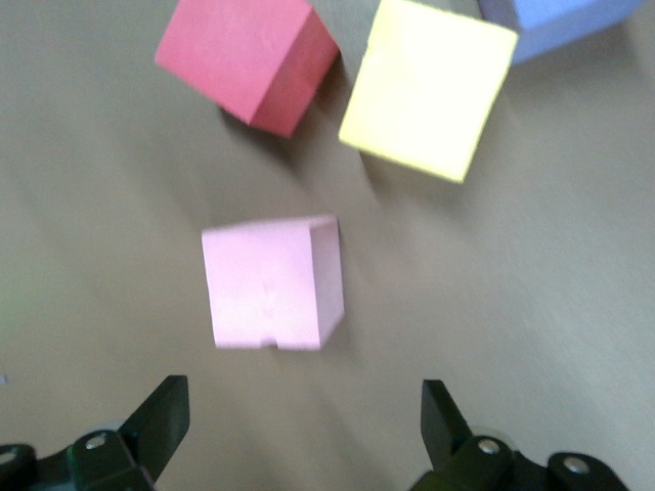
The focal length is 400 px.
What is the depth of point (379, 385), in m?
0.260
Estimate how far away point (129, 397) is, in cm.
31.2
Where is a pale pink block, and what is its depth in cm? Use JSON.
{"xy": [271, 283], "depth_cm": 20.0}
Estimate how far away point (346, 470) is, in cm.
27.7
